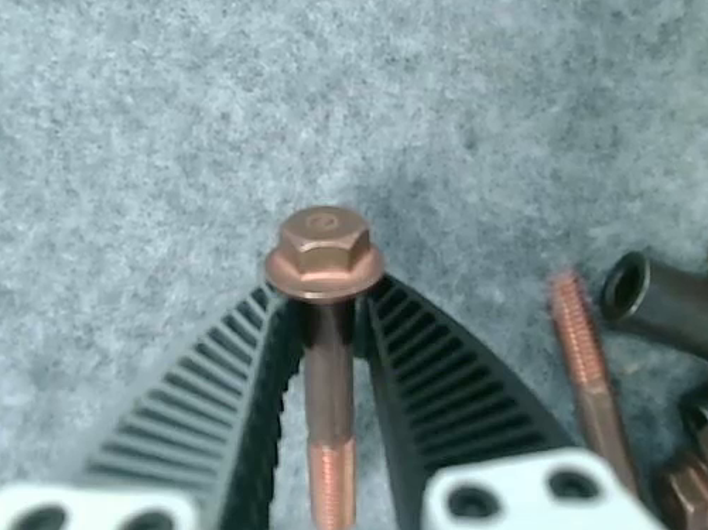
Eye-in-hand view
Operator: How long is the copper bolt at (587, 369) at its longest point? (in centimeters)
Robot: 4.5 cm
Operator: What's the range from the camera to the copper bolt at (587, 369)? (in centimeters)
Robot: 14.6 cm
